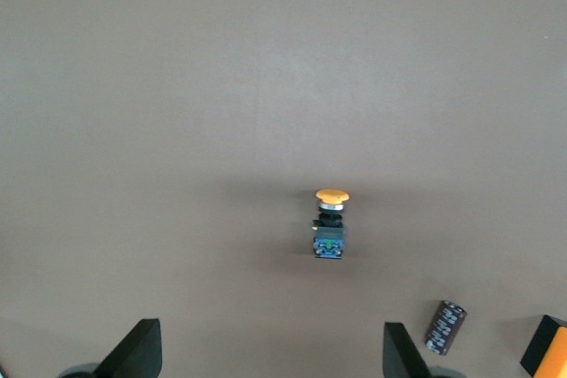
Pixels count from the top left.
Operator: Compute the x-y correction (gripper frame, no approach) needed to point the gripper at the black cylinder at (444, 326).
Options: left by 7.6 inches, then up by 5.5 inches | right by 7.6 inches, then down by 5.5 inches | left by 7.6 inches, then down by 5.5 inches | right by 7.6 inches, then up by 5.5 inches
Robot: right by 7.6 inches, then down by 5.5 inches
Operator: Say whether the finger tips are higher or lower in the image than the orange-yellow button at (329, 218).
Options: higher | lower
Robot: lower
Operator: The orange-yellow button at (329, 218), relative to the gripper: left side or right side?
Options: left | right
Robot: right
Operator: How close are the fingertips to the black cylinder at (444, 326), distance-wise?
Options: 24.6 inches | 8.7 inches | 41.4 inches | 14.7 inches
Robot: 14.7 inches
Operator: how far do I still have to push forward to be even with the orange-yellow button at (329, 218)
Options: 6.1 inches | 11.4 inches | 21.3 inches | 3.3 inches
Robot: 11.4 inches
